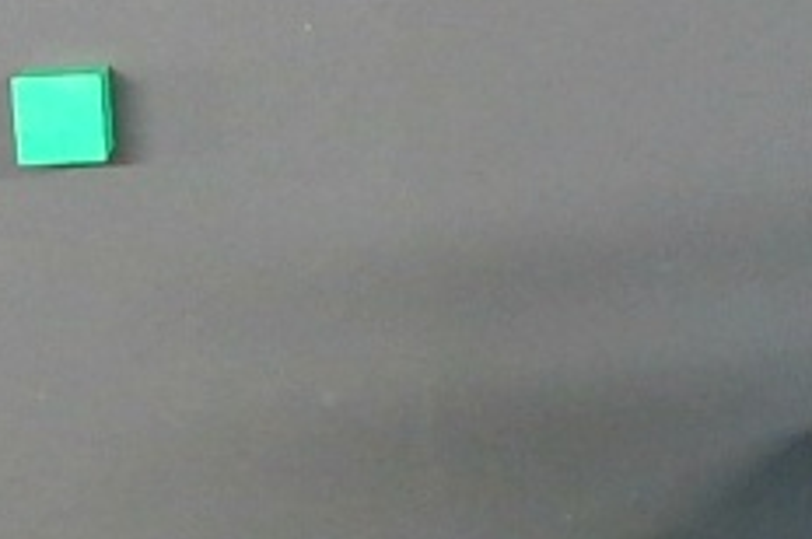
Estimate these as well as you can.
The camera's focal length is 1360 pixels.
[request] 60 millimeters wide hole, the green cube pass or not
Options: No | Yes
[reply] Yes
